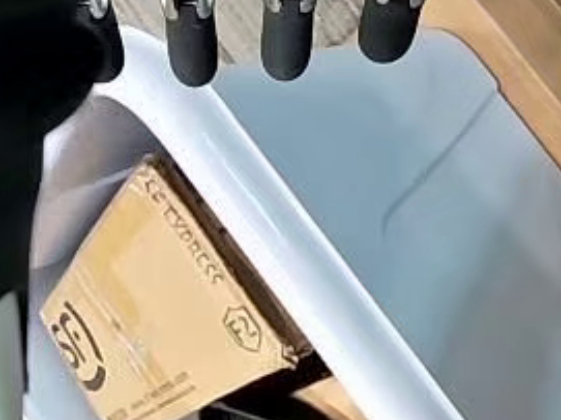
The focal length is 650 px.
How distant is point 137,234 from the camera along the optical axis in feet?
1.17

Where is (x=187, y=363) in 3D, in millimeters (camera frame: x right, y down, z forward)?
(-54, 88, 378)

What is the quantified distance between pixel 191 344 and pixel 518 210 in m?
0.19

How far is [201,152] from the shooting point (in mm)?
230

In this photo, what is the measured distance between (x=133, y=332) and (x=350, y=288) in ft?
0.70

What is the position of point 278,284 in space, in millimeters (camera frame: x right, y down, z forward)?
(-1, 26, 230)

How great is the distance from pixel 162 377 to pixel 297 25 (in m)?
0.29

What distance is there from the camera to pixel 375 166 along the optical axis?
29.0cm

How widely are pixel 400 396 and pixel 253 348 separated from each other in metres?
0.12

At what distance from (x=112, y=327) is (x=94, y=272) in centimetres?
4.2

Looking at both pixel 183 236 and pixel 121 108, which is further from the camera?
pixel 183 236

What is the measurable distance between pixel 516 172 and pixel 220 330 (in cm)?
19.1

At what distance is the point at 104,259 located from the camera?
0.39 metres

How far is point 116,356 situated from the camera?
0.43 metres

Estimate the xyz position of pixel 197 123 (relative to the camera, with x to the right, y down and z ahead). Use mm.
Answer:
(-30, -31, 231)

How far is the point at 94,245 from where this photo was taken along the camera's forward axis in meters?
0.39

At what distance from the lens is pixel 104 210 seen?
38.3 cm

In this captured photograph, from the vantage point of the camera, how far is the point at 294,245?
0.23 metres

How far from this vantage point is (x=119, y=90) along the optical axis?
0.24 meters
